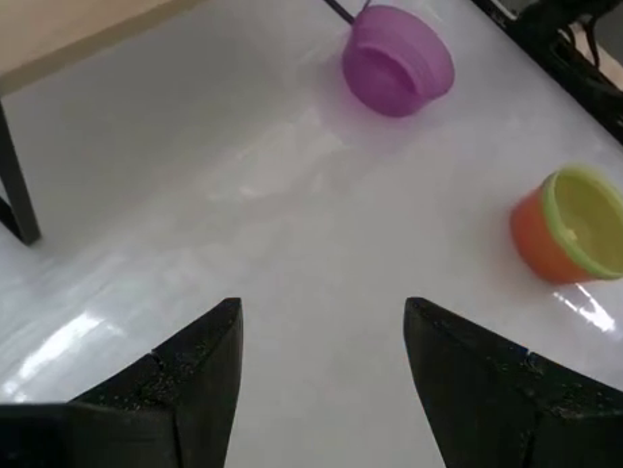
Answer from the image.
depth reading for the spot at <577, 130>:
64.5 cm
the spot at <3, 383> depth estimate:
23.7 cm
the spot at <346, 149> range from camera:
43.3 cm
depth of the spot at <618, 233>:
50.2 cm
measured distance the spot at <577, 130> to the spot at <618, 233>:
20.8 cm
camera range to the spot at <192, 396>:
6.3 cm
